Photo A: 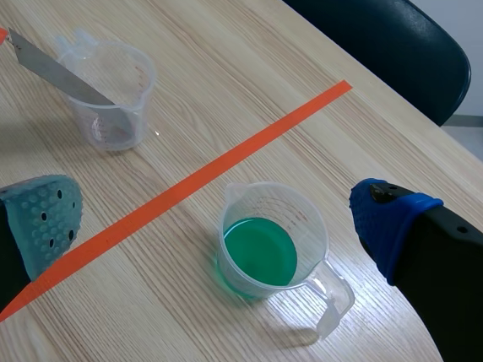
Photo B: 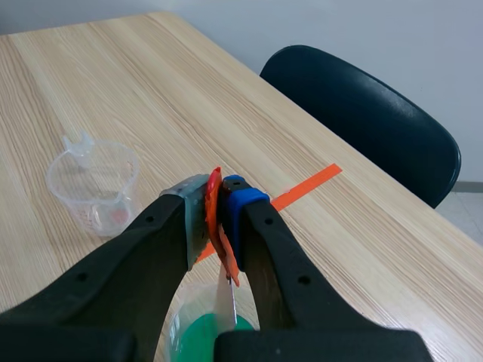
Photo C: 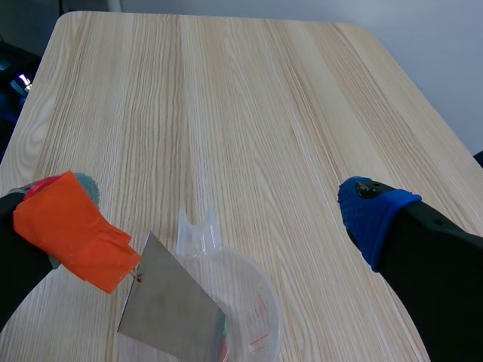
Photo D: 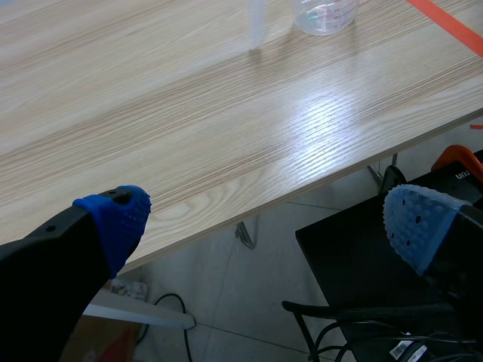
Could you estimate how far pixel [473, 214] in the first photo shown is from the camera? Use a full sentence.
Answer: From the lens, pixel [473, 214] in the first photo shown is about 43.6 centimetres away.
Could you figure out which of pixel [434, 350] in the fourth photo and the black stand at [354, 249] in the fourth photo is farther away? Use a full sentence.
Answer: Comparing pixel [434, 350] in the fourth photo with the black stand at [354, 249] in the fourth photo, the object at greater depth is the black stand at [354, 249] in the fourth photo.
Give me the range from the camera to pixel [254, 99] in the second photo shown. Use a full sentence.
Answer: From where the picture was taken, pixel [254, 99] in the second photo shown is about 58.7 centimetres away.
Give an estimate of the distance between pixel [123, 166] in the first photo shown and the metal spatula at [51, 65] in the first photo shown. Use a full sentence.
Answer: The vector from pixel [123, 166] in the first photo shown to the metal spatula at [51, 65] in the first photo shown has a length of 12.1 centimetres.
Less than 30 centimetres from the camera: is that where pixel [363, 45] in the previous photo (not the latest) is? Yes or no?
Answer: No.
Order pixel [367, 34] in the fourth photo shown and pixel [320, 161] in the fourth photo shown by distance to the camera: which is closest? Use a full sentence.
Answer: Of pixel [367, 34] in the fourth photo shown and pixel [320, 161] in the fourth photo shown, nearest the camera position is pixel [320, 161] in the fourth photo shown.
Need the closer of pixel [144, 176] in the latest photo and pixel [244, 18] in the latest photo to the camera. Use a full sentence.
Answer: Out of pixel [144, 176] in the latest photo and pixel [244, 18] in the latest photo, closest to the camera is pixel [144, 176] in the latest photo.
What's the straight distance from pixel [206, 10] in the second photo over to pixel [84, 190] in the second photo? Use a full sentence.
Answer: The direct distance between pixel [206, 10] in the second photo and pixel [84, 190] in the second photo works out to 63.6 centimetres.
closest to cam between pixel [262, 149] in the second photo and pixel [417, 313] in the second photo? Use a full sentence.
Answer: Of pixel [417, 313] in the second photo and pixel [262, 149] in the second photo, the one nearer the lens is pixel [417, 313] in the second photo.
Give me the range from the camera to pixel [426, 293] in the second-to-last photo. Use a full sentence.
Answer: Looking through the camera, pixel [426, 293] in the second-to-last photo is about 7.6 centimetres away.
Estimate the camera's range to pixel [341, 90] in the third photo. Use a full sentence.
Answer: Pixel [341, 90] in the third photo has a depth from the camera of 47.0 centimetres.
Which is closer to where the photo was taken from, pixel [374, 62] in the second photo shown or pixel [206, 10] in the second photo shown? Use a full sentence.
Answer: Comparing pixel [374, 62] in the second photo shown with pixel [206, 10] in the second photo shown, the nearer to the camera is pixel [206, 10] in the second photo shown.
